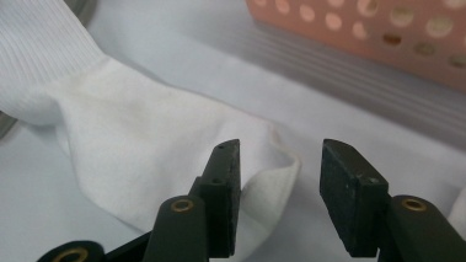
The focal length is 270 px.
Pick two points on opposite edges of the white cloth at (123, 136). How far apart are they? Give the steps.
True span ≈ 7.4 cm
Edge pixels: (87, 196), (156, 82)
Span in pixels = √((156 − 87)² + (196 − 82)²) = 133 px
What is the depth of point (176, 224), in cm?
6.1
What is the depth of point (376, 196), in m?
0.074
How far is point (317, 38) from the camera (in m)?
0.156
